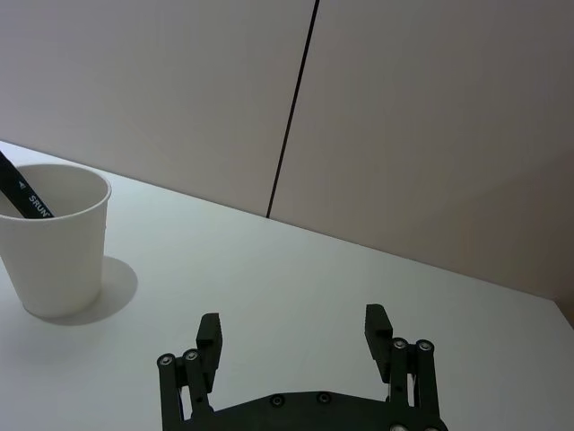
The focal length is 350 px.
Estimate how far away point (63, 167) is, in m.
0.302
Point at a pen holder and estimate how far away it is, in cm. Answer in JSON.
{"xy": [54, 243], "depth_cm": 25.3}
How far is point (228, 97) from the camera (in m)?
0.439
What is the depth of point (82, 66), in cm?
45.6
